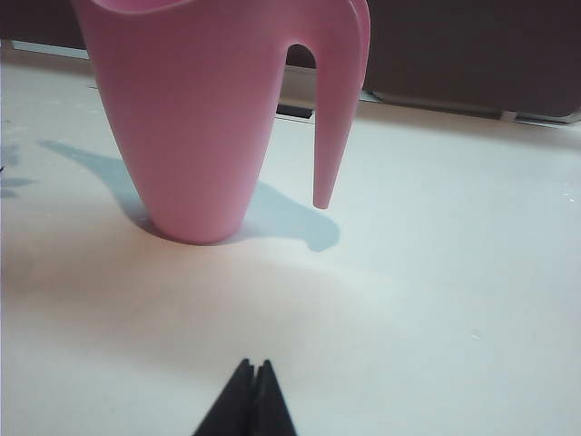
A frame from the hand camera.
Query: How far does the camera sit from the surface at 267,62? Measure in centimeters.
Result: around 27.0 cm
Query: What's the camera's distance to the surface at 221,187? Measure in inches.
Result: around 12.9 in
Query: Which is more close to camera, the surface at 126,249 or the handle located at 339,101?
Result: the handle located at 339,101
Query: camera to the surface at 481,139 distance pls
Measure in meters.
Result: around 0.650 m
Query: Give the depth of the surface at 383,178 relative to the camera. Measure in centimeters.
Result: around 50.7 cm
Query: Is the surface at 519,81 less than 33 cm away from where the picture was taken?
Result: no
